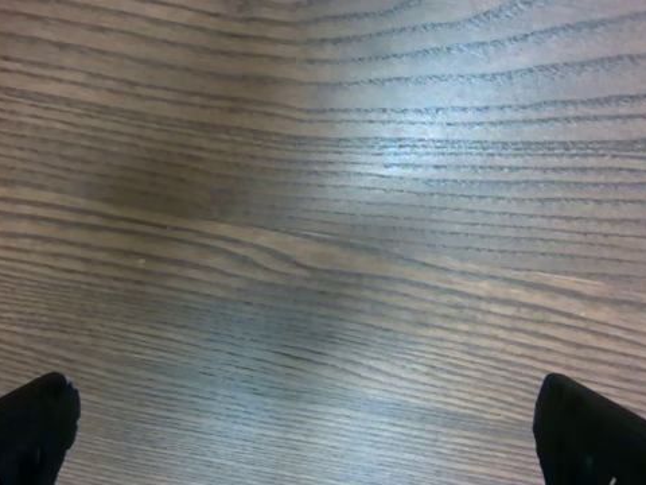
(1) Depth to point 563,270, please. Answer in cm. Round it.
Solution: 19 cm from the camera.
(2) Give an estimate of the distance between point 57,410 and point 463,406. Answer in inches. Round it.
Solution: approx 7 in
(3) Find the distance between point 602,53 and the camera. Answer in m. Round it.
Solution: It's 0.17 m away.
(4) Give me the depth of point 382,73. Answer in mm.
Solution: Point 382,73 sits about 171 mm away.
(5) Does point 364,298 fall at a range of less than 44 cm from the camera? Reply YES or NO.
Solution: YES
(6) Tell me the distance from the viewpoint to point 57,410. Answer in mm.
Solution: Approximately 88 mm.
